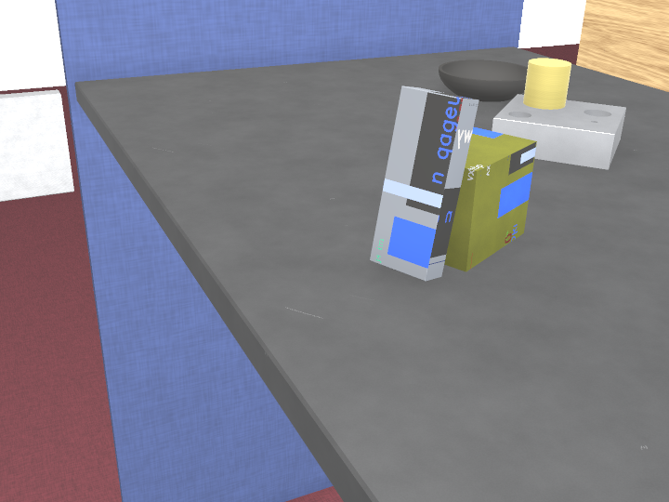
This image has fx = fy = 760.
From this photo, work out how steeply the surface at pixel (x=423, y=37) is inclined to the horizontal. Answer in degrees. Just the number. 90
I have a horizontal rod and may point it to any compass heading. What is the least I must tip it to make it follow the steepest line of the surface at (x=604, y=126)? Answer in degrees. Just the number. 0
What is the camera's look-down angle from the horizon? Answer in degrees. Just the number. 26
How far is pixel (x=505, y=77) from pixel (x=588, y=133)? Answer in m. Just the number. 0.35
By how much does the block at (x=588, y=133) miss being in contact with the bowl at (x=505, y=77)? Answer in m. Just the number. 0.08
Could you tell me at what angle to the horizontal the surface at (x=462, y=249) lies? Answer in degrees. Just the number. 90
